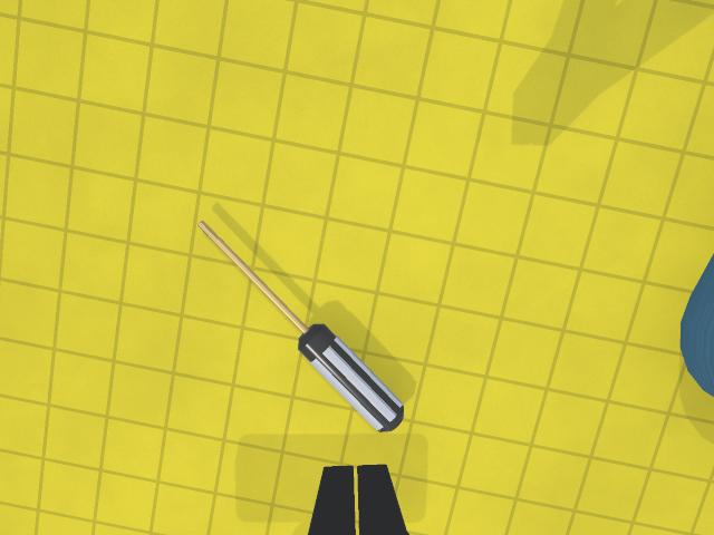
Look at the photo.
### Length of the straight line joining the spot at (x=327, y=531) and the screwdriver at (x=331, y=358) (mm)? No need to be exact. Spell it out.
one hundred seventeen millimetres

### closest to cam between the spot at (x=8, y=232) and the spot at (x=327, y=531)?
the spot at (x=327, y=531)

### What's the depth of the screwdriver at (x=331, y=358) in this frame (mm)? No need to be exact. Spell it out.
two hundred nine millimetres

### Let me know the depth of the spot at (x=474, y=242). Use mm. No need to be exact. Spell it out.
two hundred fifteen millimetres

### Estimate how far from the lens the spot at (x=218, y=527) is. Use mm. No need to be exact. Spell it out.
two hundred forty-two millimetres

### What distance is the spot at (x=54, y=417) from the camera at (mm)? No need to be exact. Spell it out.
two hundred thirty-five millimetres

